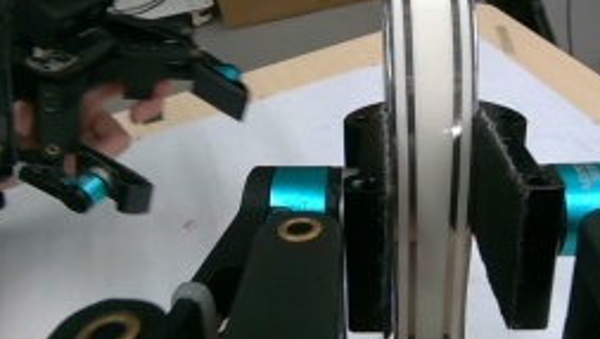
1. Compare the spot at (174, 280) with the spot at (428, 81): which one is closer to the camera?
Closer: the spot at (428, 81)
2. which is deeper the spot at (577, 110) or the spot at (586, 205)
The spot at (577, 110) is further.
3. Estimate the real-world distance between the spot at (174, 280) and the fob @ (428, 81). (in inches)
Roughly 13.3 in.
4. Estimate the depth separation of the spot at (171, 103) relative to the spot at (444, 295). (in inches)
18.3 in.
5. When you look at this picture and think about how far things are from the camera, which would you say is nearer, the spot at (77, 167) or the fob @ (428, 81)?
The fob @ (428, 81) sits closer.
